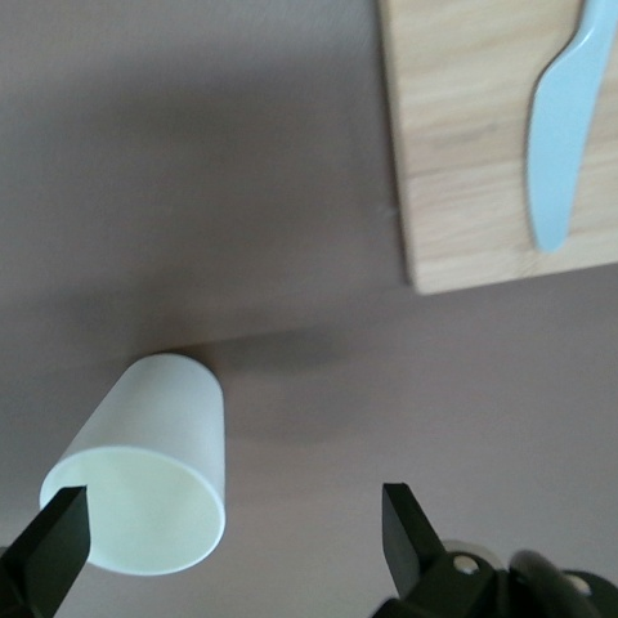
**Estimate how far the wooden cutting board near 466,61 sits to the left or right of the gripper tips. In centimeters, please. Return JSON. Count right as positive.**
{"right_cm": 8.5}

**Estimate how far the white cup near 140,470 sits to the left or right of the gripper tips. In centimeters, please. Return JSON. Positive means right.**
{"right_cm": -5.4}

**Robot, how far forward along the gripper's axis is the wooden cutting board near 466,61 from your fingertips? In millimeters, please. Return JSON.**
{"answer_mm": 37}

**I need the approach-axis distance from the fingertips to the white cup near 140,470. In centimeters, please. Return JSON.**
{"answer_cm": 8.8}

